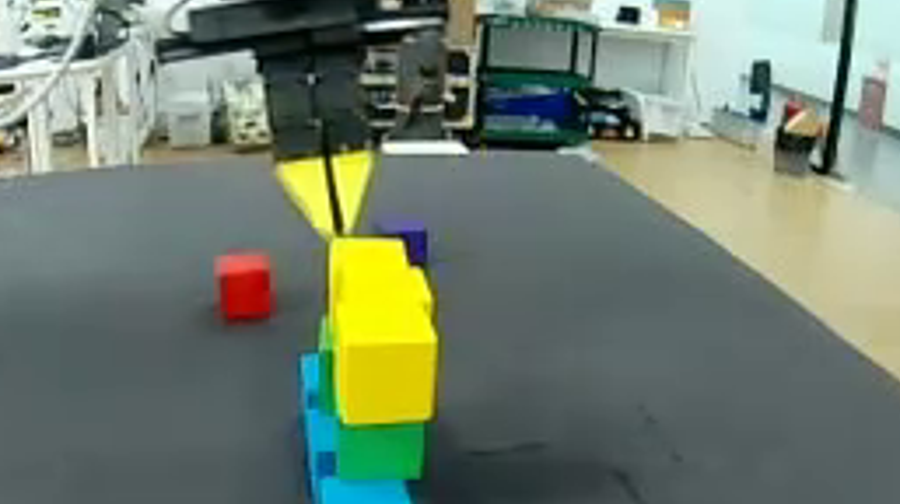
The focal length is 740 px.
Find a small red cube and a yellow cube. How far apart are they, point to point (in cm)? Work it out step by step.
Small red cube: pixel (246, 278), depth ≈ 42.1 cm
Yellow cube: pixel (386, 341), depth ≈ 22.6 cm
Offset across the image ≈ 10.7 cm
Depth offset = 42.1 - 22.6 = 19.5 cm
Total distance = √(offset across the image² + depth offset²) = √(10.7² + 19.5²) = 22.2 cm
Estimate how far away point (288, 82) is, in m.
0.316
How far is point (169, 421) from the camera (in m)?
0.327
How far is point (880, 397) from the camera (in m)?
0.379
